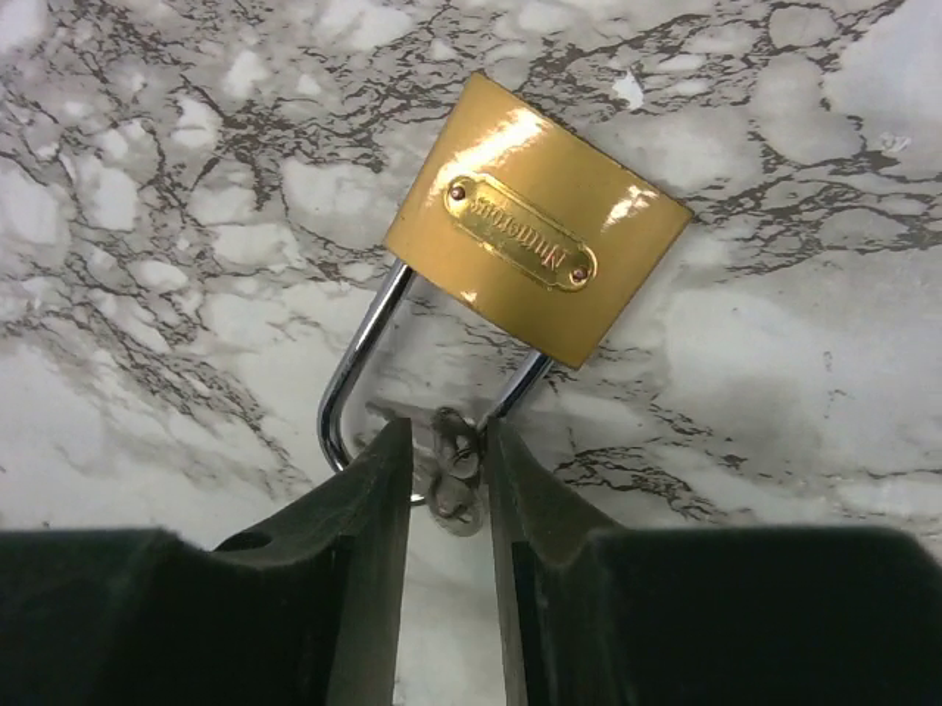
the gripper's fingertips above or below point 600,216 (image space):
Below.
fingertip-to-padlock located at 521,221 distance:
6 cm.
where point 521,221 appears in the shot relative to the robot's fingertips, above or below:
Above.
